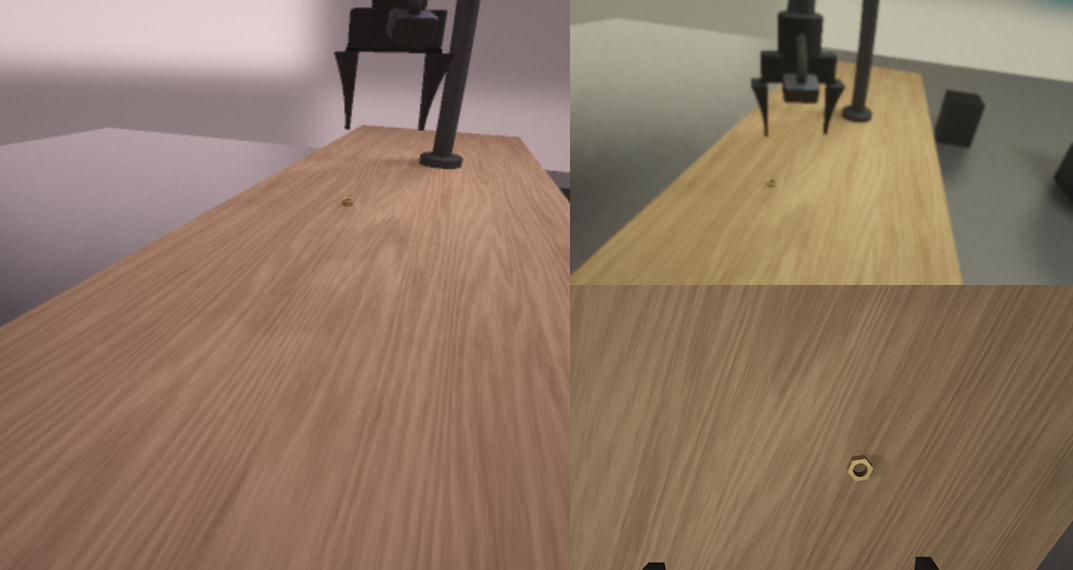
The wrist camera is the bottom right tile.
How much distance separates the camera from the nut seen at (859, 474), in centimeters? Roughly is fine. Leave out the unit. 23
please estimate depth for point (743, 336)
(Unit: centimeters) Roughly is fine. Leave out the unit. 21
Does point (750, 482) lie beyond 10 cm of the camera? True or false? True
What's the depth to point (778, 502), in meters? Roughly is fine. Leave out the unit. 0.24
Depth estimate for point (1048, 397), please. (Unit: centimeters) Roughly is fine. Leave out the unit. 22
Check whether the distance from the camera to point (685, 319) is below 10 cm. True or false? False
